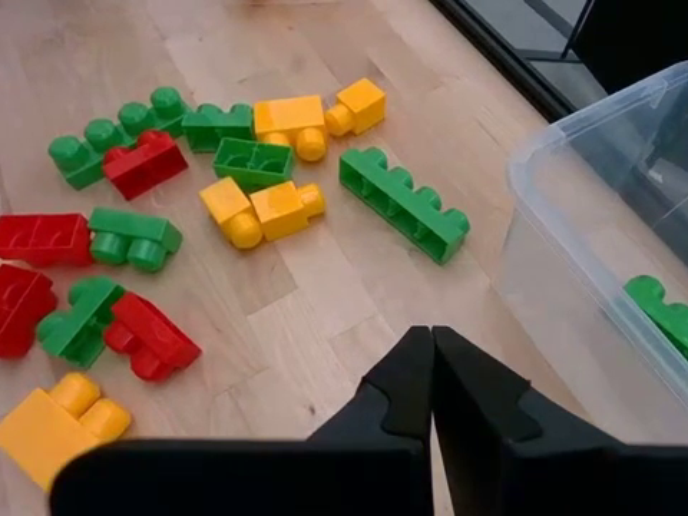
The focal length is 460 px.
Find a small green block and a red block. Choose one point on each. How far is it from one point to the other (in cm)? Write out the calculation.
Small green block: at (136, 238), depth ≈ 36.6 cm
Red block: at (144, 336), depth ≈ 32.8 cm
Offset in the image plane ≈ 7.6 cm
Depth offset = 36.6 - 32.8 = 3.8 cm
Distance = sqrt(offset in the image plane^2 + depth offset^2) = sqrt(7.6^2 + 3.8^2) = 8.5 cm
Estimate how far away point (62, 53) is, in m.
0.50
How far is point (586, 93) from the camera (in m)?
1.66
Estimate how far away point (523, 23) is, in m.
1.84
